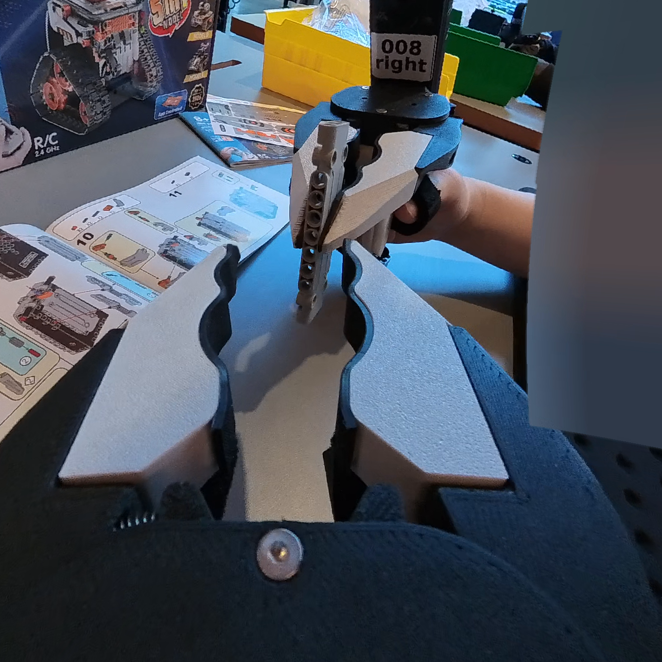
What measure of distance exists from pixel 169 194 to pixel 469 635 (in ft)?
1.135

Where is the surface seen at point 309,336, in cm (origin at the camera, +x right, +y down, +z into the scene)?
(-1.7, 0.0, 26.5)

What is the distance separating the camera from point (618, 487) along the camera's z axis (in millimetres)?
238

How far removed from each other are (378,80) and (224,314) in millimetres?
227

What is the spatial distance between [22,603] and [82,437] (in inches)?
1.01

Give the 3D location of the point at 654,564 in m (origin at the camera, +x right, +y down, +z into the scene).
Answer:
(0.146, 0.103, 0.215)

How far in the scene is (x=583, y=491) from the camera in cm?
6.9

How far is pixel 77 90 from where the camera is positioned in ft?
0.935

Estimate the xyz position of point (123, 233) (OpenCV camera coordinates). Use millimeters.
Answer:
(-151, -73, 259)

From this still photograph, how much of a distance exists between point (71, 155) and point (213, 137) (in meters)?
0.147

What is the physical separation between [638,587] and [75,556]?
7.2 cm

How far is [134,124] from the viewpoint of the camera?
0.365 meters

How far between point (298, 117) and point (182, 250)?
361 mm

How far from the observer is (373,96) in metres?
0.232

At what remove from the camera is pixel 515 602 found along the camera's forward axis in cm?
5.3

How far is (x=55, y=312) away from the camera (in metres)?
0.192

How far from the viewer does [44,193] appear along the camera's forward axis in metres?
0.272

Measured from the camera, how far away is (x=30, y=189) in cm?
27.0
